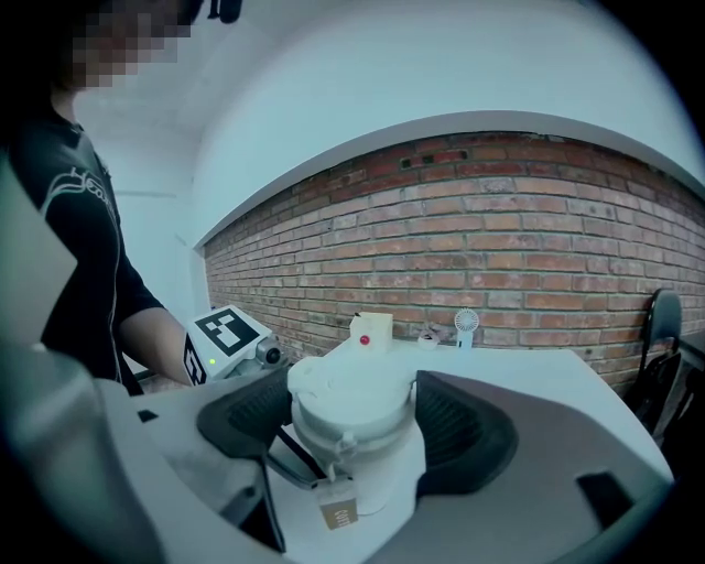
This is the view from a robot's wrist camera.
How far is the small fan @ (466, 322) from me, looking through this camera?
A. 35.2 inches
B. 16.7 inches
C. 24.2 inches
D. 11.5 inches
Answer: B
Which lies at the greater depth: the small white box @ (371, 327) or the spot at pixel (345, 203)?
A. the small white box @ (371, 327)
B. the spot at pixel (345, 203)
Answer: B
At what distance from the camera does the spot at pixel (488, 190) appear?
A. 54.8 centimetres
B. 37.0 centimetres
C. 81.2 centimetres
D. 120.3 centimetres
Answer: B
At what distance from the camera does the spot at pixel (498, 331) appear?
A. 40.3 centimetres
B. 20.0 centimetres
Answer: A
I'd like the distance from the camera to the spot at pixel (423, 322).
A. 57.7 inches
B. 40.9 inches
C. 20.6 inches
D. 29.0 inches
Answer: C
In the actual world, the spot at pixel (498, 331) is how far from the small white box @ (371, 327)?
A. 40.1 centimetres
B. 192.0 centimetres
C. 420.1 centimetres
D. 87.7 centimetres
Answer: A
